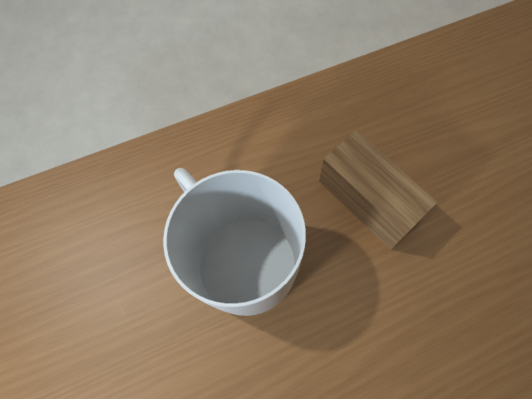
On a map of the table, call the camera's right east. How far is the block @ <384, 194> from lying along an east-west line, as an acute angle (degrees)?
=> Approximately 48 deg
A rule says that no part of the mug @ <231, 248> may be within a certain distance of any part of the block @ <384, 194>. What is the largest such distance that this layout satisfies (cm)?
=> Approximately 6.1 cm
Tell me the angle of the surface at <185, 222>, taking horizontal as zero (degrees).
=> Approximately 89 deg
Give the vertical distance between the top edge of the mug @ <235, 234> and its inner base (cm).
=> Approximately 10.2 cm
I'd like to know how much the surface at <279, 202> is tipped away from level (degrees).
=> Approximately 89 deg
